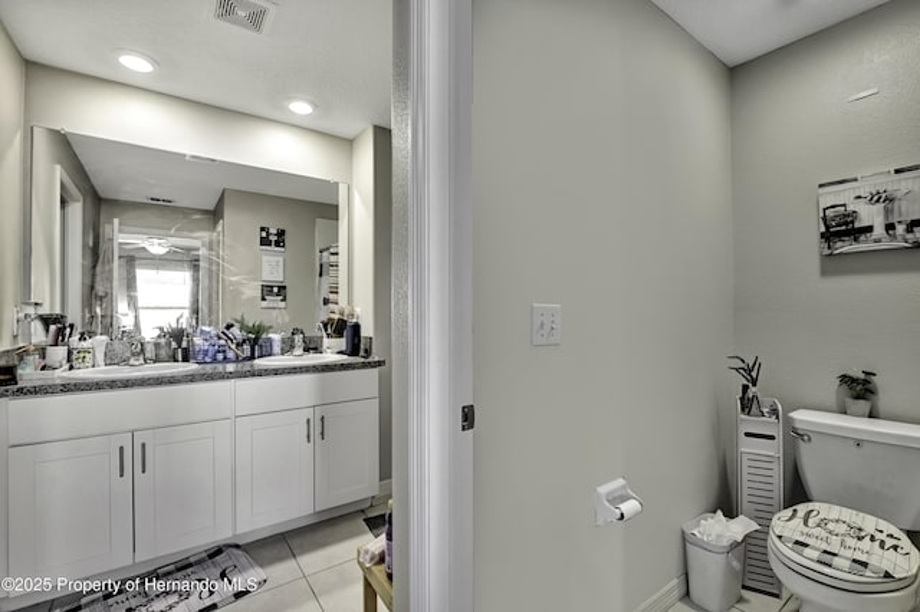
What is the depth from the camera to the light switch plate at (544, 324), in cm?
121.2
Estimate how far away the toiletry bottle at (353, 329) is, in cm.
276.4
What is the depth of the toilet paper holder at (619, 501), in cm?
134.5
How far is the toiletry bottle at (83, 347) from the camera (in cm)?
207.4
